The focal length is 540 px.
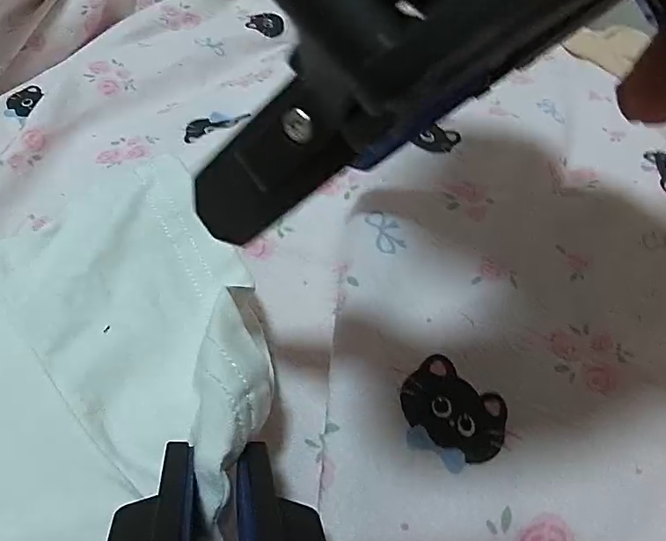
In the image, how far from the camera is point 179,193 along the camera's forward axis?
17.8 centimetres

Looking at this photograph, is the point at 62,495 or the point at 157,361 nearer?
the point at 62,495

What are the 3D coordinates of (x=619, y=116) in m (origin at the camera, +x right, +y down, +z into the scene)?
(0.158, -0.083, 0.253)

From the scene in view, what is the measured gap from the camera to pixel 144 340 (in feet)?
0.485

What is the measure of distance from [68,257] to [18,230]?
67mm

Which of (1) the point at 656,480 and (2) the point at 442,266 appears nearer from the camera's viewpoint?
(1) the point at 656,480

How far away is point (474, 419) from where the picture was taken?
141 millimetres

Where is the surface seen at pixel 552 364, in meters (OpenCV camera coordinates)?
(0.068, 0.027, 0.154)

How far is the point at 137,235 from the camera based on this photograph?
0.167 m

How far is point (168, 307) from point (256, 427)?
49 mm

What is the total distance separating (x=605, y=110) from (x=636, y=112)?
18.4 centimetres

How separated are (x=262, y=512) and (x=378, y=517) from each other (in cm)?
4.0

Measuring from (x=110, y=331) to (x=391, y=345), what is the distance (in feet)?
0.270

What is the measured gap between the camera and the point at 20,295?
0.151 m

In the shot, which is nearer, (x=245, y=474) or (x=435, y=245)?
(x=245, y=474)

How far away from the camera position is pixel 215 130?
24.9 centimetres

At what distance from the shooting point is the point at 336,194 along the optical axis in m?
0.205

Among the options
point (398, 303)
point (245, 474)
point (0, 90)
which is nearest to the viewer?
point (245, 474)

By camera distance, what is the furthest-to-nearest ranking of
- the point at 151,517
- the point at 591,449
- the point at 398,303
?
the point at 398,303 → the point at 591,449 → the point at 151,517

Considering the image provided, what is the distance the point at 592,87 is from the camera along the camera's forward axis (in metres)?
0.276

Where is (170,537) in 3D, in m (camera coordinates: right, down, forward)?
(-0.027, 0.046, 0.082)

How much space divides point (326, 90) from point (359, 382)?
87 mm

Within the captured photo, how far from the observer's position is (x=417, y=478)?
12.8 centimetres
